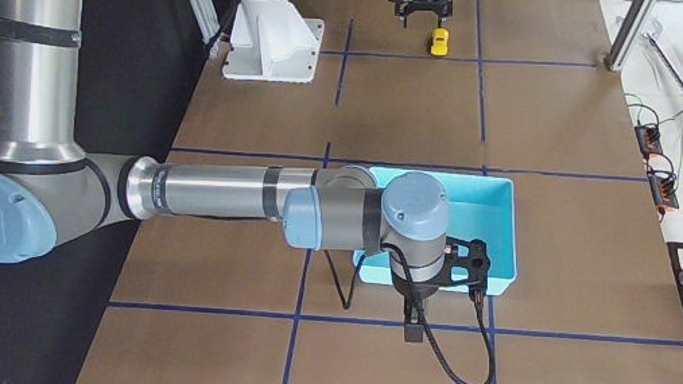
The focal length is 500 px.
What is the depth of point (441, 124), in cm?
132.1
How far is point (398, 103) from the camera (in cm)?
136.5
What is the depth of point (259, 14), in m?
1.325
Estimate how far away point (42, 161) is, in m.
0.579
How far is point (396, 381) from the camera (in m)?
0.951
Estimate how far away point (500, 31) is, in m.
1.544
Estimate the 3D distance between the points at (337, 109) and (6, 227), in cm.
87.1
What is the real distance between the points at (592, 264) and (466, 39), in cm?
77.7
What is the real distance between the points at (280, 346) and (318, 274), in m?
0.166
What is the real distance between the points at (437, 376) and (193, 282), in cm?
54.8
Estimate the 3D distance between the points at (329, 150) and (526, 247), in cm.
53.4
